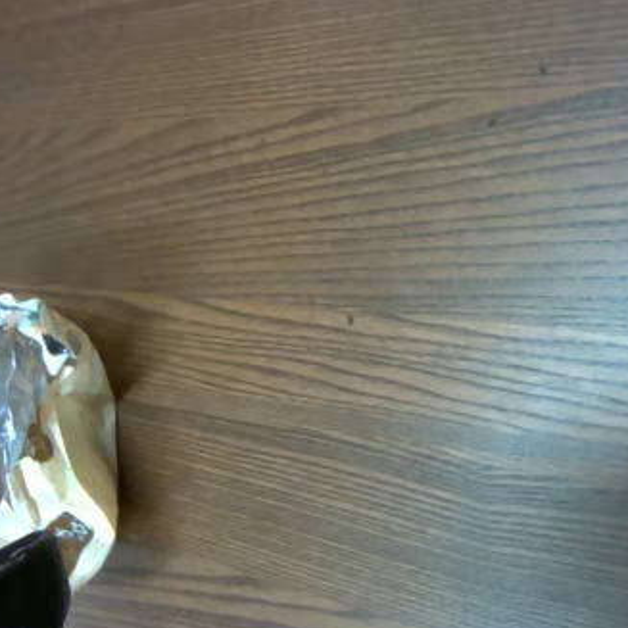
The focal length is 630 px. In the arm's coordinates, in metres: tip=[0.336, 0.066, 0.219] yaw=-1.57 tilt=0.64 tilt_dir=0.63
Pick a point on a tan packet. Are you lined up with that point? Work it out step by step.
Tan packet: at (50, 408)
Spot straight below the gripper: (553, 442)
Offset right in the picture ≈ -0.281 m
Offset up in the picture ≈ 0.013 m
Picture right, in the arm's axes = (cos(yaw), sin(yaw)) = (cos(-1.57), sin(-1.57)) = (0.001, -1.000)
Picture up, in the arm's axes = (-sin(yaw), cos(yaw)) = (1.000, 0.001)
Move = offset right × picture right + offset up × picture up = -0.281 × (0.001, -1.000) + 0.013 × (1.000, 0.001) = (0.013, 0.281) m
Goal = tip + move = (0.336, 0.066) + (0.013, 0.281) = (0.349, 0.347) m
Distance to move = √(0.013² + 0.281²) = 0.281 m
Lined up (within 0.02 m)? 0.281 ≥ 0.02, so no
